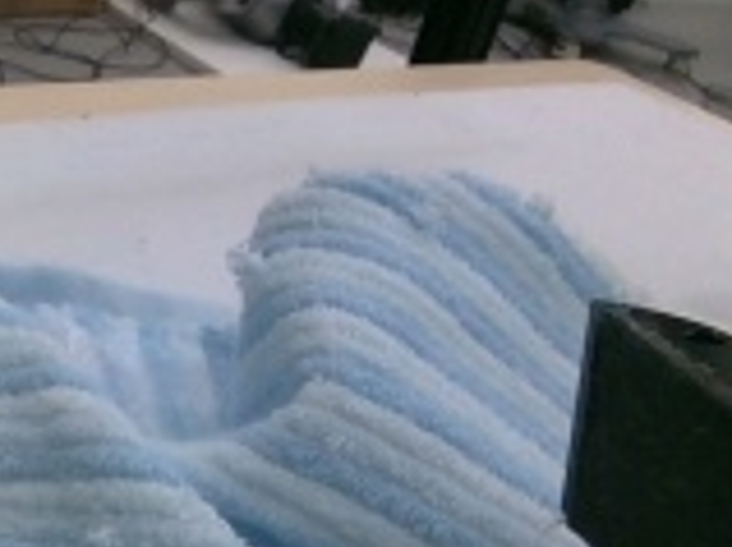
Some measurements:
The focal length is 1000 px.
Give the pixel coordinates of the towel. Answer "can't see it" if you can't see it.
319,434
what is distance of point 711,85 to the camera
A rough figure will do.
354 centimeters
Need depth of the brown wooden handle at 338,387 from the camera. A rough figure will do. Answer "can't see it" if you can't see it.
can't see it
